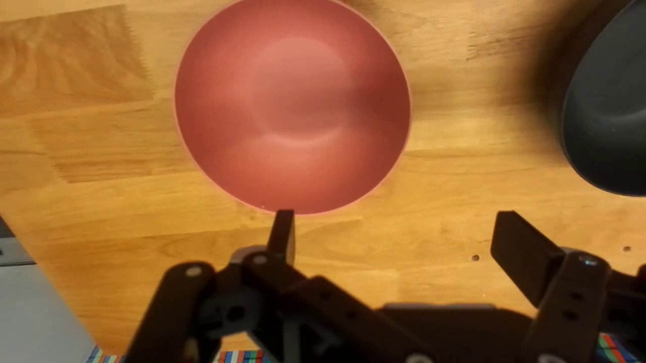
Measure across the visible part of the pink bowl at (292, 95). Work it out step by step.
Physical size ≈ 17.1 cm
Edges: (175, 107), (410, 107)
Apparent size = 410 - 175 = 235 px
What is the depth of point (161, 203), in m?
0.393
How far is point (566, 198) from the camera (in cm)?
37.4
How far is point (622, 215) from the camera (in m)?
0.382
